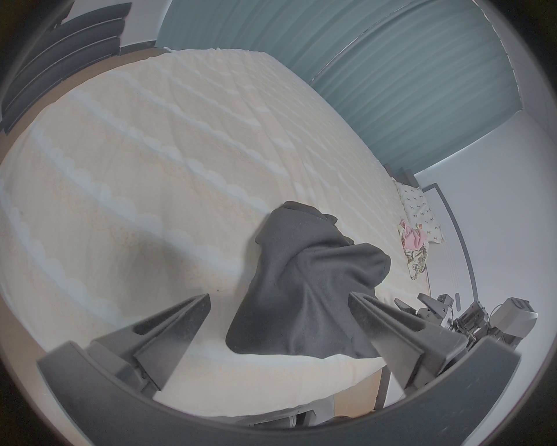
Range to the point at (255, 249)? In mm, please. 154
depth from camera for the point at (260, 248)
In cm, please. 15.7
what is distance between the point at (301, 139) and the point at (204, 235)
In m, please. 0.307
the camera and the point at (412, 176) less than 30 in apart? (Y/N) N
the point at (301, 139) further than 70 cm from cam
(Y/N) N
